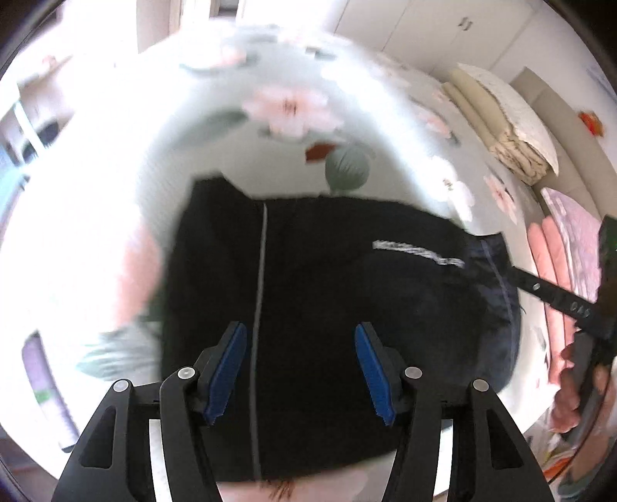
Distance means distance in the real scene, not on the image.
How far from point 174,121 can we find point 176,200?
0.604ft

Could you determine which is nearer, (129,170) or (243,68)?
(129,170)

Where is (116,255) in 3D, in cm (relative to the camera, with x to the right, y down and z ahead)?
(-23.9, -1.1, 23.5)

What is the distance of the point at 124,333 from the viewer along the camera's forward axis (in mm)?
210

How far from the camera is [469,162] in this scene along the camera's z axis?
572 mm

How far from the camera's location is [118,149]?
279mm

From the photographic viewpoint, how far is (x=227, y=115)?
35.8 centimetres

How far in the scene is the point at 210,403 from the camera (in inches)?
2.50

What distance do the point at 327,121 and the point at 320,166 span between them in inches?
5.55

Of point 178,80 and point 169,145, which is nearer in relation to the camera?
point 169,145

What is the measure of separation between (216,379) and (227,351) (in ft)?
0.056

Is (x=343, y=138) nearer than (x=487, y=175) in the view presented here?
Yes

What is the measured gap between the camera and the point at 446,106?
0.736m

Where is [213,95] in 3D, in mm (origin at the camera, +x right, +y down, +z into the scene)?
(-185, -342, 371)

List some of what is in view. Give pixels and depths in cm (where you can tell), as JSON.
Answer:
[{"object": "floral bedspread", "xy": [292, 108], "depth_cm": 40.8}, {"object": "black garment", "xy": [316, 293]}]

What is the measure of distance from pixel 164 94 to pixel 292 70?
336 millimetres

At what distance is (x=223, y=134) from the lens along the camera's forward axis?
33.9 centimetres

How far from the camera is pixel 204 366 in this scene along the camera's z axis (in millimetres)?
79
